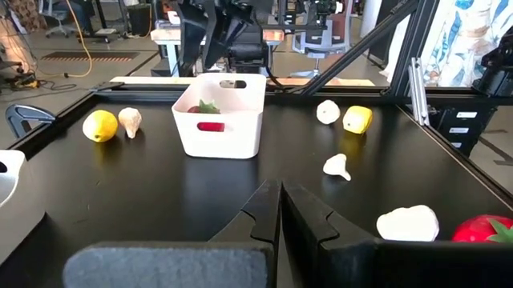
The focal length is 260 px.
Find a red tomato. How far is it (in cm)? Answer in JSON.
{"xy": [474, 231], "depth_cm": 23.0}
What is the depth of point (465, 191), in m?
0.358
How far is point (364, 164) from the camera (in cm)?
40.9
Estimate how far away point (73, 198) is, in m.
0.338
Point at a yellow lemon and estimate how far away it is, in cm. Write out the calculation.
Location: (357, 120)
Edges: (353, 132), (361, 106)
Apparent size = √((361 − 353)² + (132 − 106)²) = 27 px
True size ≈ 5.0 cm
Distance = focal length × true size / apparent size = 260 × 5.0 / 27 = 48.1 cm
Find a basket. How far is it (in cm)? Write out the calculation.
Location: (232, 144)
Edges: (173, 113), (262, 117)
Apparent size = √((262 − 173)² + (117 − 113)²) = 89 px
True size ≈ 13.0 cm
Distance = focal length × true size / apparent size = 260 × 13.0 / 89 = 38.0 cm
